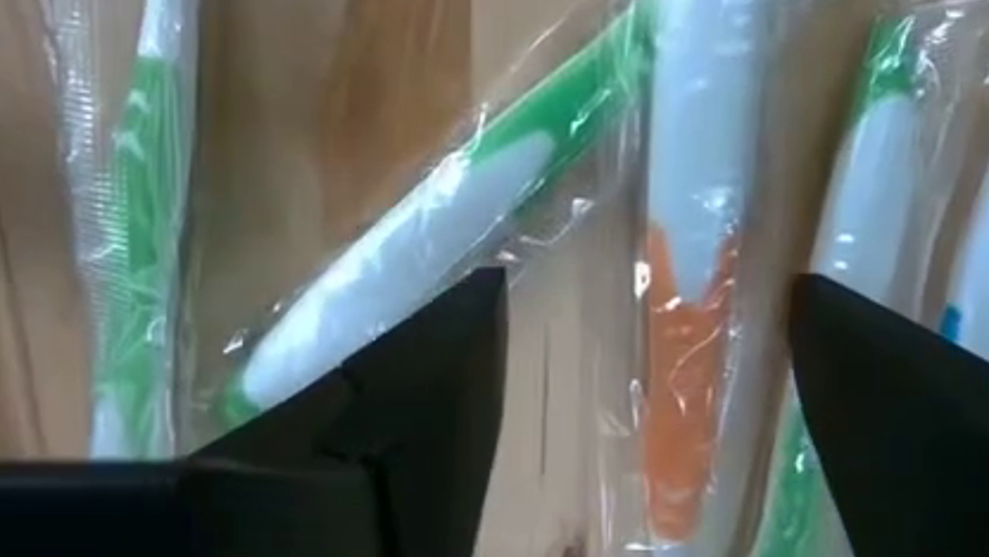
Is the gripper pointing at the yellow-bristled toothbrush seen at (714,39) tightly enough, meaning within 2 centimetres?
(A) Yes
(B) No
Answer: B
